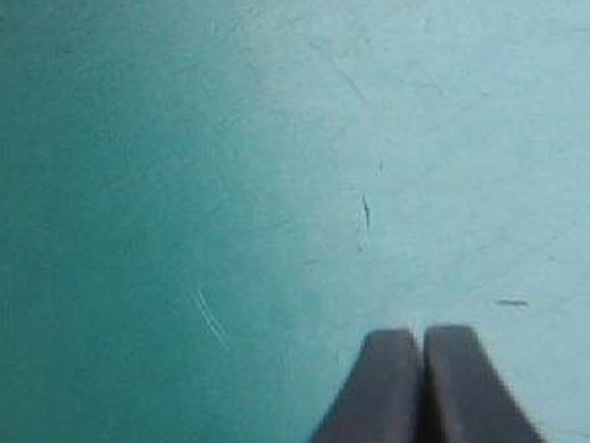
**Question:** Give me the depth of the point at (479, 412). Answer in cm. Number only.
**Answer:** 9.3

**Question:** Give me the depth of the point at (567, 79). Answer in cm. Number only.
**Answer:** 31.1

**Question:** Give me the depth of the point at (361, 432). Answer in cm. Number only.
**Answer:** 9.2

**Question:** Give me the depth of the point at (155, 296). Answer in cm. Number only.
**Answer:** 29.8

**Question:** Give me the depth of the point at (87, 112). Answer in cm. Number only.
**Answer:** 32.2

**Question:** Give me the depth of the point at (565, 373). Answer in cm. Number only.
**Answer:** 27.8

